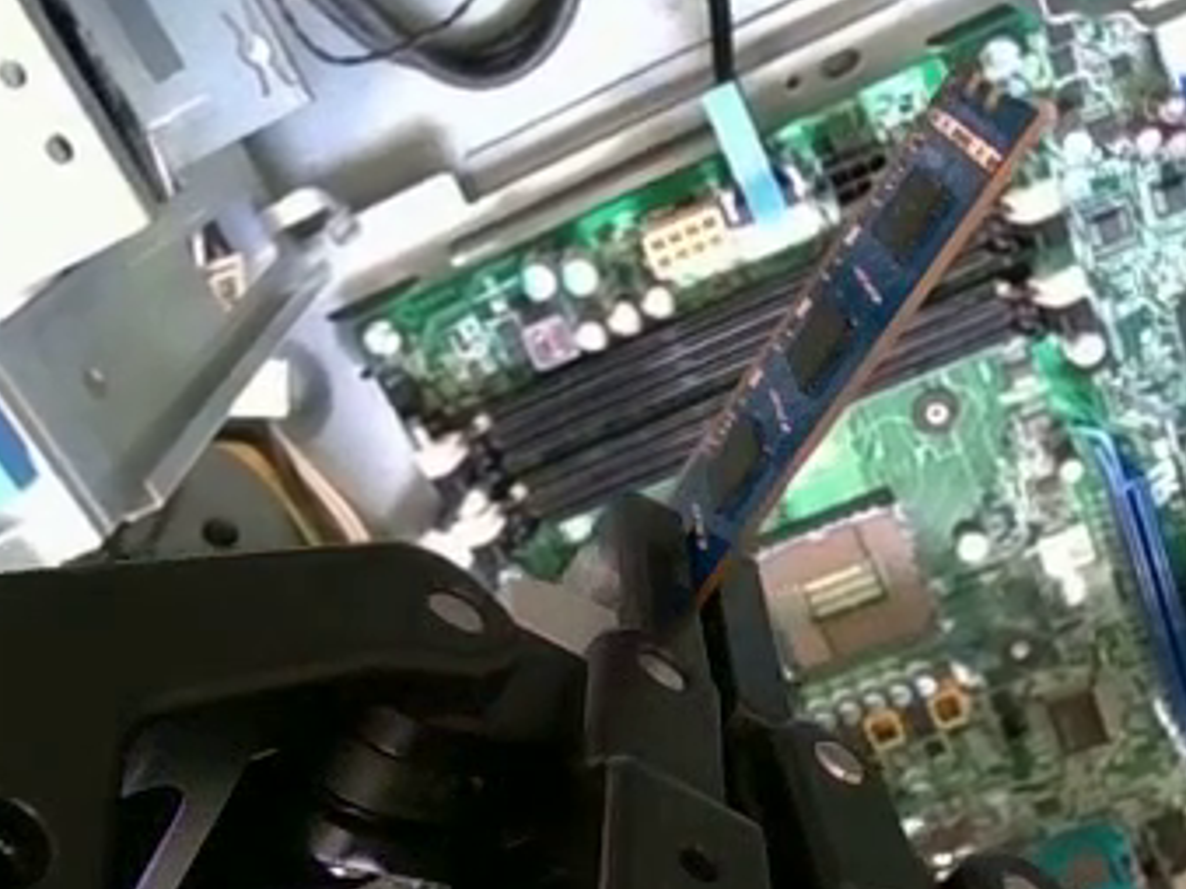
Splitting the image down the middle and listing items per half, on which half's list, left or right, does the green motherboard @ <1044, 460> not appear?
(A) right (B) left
B
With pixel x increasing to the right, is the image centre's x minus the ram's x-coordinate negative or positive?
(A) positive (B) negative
B
